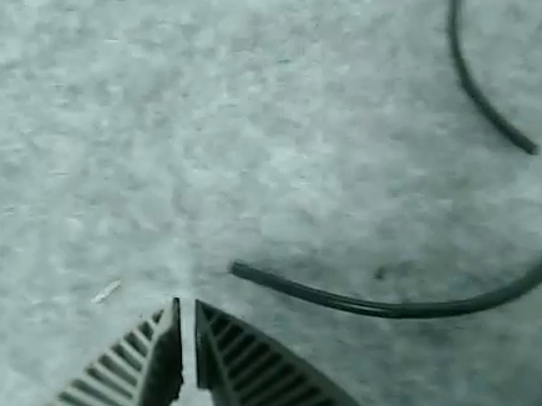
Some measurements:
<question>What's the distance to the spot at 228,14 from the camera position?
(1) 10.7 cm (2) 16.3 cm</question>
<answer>2</answer>
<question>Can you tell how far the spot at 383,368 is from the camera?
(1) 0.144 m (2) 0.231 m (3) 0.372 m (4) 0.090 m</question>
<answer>1</answer>
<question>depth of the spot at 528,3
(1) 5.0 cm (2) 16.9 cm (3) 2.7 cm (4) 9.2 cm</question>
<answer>2</answer>
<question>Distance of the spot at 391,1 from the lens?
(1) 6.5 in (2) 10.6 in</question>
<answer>1</answer>
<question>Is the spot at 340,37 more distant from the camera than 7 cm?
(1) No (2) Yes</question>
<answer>2</answer>
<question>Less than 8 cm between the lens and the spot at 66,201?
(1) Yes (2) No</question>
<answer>2</answer>
